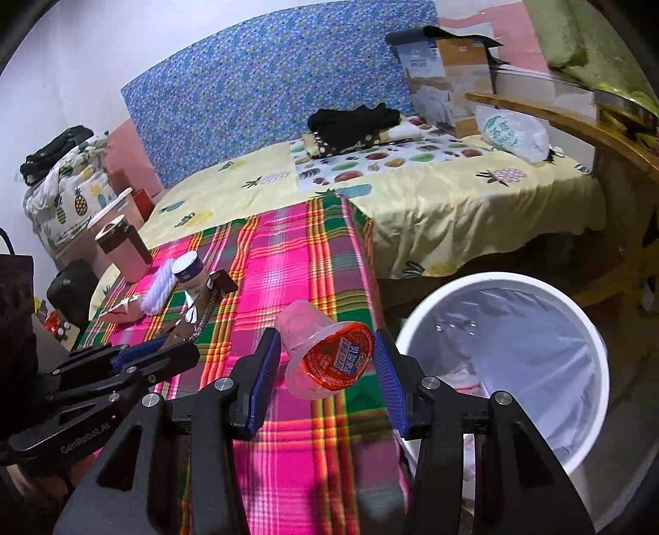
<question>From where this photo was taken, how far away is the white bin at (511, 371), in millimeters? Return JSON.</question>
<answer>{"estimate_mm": 246}</answer>
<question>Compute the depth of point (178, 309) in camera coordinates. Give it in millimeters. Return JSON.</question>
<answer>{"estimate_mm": 340}</answer>
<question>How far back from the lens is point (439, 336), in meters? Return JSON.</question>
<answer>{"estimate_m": 0.256}</answer>
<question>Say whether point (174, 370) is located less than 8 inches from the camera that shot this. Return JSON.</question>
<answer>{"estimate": true}</answer>
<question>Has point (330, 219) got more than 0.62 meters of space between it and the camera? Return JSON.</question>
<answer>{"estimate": false}</answer>
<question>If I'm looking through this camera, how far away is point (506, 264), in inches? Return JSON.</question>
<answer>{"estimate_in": 27.4}</answer>
